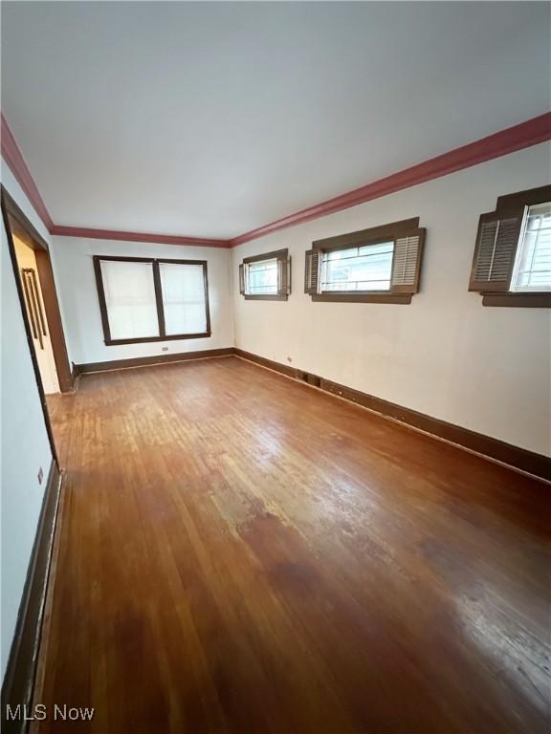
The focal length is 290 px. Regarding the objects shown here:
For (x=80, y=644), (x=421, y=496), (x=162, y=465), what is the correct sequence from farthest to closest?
(x=162, y=465) → (x=421, y=496) → (x=80, y=644)

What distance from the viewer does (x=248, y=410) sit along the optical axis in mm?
3658

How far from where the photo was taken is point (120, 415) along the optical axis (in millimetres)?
3521

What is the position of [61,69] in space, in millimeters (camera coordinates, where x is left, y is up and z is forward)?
(1101, 1534, 1474)

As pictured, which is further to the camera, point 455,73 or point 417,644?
point 455,73

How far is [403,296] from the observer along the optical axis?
3000 mm

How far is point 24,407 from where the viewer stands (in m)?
1.68

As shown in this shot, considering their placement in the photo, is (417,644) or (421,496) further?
(421,496)

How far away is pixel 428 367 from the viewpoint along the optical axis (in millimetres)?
2891

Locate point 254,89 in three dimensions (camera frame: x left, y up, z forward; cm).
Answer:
(12, 160, 165)

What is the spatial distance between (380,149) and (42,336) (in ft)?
15.5

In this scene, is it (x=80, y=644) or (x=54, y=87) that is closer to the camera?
(x=80, y=644)

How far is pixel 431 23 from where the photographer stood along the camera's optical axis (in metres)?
1.26

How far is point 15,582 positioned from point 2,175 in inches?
96.9

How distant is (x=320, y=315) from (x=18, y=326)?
327 centimetres

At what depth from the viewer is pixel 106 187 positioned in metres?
3.08

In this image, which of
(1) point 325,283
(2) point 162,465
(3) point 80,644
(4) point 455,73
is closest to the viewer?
(3) point 80,644

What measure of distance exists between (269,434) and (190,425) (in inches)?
35.7

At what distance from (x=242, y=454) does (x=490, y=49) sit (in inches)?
119

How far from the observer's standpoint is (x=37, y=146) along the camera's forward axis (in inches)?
86.7

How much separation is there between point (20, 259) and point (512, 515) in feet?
19.1

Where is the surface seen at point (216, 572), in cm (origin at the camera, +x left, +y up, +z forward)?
(31, -110, 153)

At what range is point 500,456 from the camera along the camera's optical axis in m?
2.45
